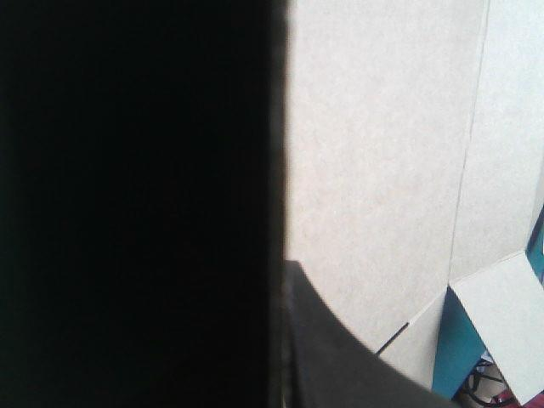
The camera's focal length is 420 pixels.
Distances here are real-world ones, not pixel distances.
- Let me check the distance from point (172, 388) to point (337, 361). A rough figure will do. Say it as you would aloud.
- three centimetres
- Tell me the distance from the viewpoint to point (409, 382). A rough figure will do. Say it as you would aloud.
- six centimetres
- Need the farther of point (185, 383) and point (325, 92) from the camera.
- point (325, 92)
